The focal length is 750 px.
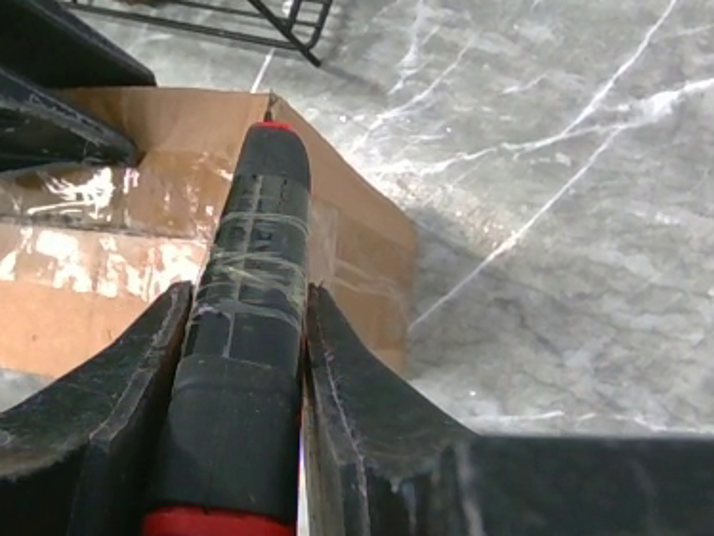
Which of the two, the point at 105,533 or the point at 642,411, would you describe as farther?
the point at 642,411

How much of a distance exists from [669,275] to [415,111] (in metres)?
0.164

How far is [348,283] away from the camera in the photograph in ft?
1.047

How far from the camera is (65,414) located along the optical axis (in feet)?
0.271

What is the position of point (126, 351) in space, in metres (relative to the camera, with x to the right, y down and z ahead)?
(-0.033, 0.012, 0.105)

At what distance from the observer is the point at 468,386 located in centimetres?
42.2

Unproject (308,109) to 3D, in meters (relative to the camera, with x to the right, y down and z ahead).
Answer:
(-0.031, -0.101, 0.473)

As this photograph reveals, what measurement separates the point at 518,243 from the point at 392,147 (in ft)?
0.306

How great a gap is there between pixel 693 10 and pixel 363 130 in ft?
0.618

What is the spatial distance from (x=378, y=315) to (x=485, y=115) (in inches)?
5.61

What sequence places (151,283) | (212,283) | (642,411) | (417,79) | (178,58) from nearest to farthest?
(212,283) → (151,283) → (642,411) → (417,79) → (178,58)

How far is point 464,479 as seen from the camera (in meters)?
0.038

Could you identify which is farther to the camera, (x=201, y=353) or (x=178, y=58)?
(x=178, y=58)

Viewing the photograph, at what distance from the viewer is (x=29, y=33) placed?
23.9 cm

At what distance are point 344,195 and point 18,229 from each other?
12.9 cm

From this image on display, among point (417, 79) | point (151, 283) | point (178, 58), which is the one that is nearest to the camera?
point (151, 283)

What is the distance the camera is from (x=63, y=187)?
10.13 inches

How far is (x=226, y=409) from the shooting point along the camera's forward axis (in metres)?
0.101

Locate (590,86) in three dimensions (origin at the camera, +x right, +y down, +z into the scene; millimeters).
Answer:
(127, -99, 418)

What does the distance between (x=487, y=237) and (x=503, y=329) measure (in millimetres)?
51

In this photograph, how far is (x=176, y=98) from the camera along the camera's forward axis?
24.9 centimetres

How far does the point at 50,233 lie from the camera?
25.2 centimetres

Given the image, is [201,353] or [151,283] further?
[151,283]
